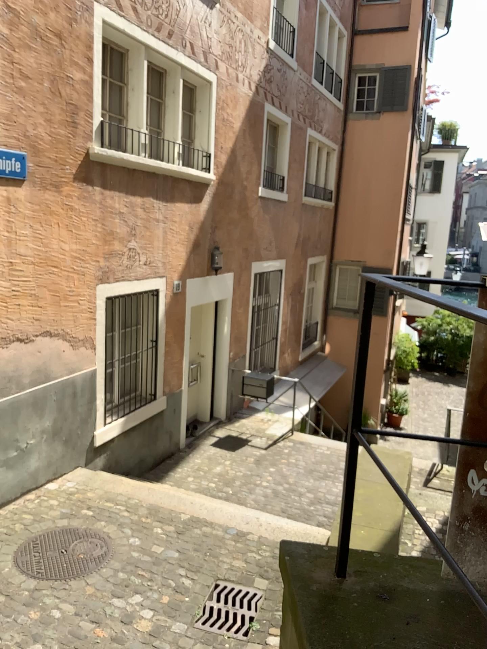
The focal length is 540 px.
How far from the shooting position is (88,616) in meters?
3.43

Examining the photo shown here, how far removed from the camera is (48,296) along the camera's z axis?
4.90 m

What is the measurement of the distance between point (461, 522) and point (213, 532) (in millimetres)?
3287

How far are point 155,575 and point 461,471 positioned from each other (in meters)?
3.04

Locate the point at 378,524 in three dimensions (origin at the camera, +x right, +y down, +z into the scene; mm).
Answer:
(997, 1511, 4051)

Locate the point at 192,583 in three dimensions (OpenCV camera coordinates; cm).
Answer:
(-37, 186, 387)

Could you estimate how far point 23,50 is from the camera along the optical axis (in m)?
4.25

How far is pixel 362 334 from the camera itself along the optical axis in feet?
4.98

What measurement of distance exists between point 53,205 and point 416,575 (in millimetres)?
4272

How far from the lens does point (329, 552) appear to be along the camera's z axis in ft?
5.61

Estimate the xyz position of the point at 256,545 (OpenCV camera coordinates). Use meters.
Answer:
(0.09, 1.81, 4.40)

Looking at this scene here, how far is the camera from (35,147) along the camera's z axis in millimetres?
4535

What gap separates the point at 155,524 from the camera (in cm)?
464

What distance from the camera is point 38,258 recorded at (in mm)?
4738

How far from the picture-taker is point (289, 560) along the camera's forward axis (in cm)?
167
